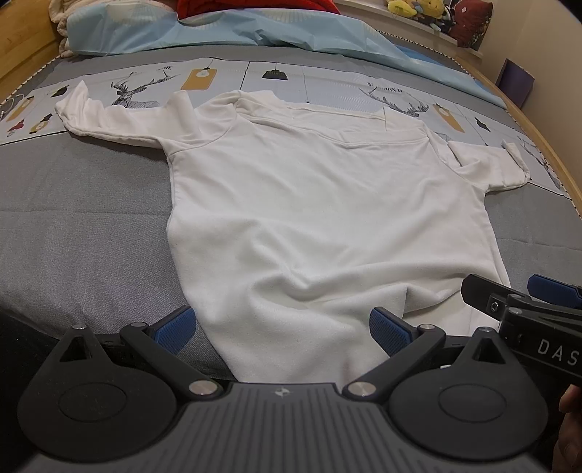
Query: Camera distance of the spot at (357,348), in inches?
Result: 8.5 inches.
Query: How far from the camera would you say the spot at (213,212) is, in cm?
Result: 29.5 centimeters.
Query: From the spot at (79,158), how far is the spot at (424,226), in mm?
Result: 542 millimeters.
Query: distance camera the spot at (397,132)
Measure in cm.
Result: 45.3 centimeters.
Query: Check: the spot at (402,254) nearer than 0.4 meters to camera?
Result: Yes.
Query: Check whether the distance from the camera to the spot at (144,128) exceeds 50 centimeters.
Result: No.
